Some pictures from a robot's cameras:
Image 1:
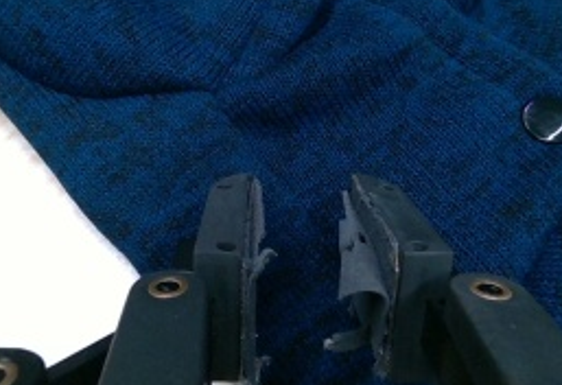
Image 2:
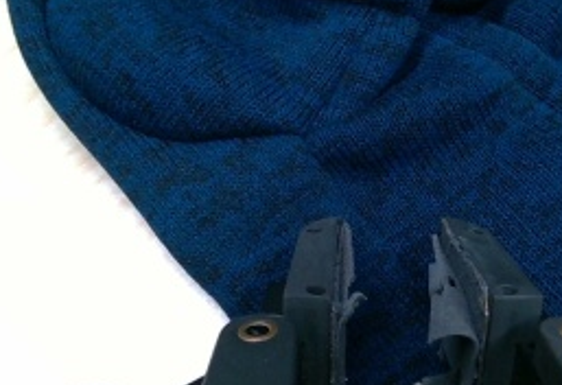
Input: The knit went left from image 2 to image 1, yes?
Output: yes
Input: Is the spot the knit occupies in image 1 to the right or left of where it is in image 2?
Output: left
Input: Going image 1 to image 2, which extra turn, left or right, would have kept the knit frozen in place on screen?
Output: right
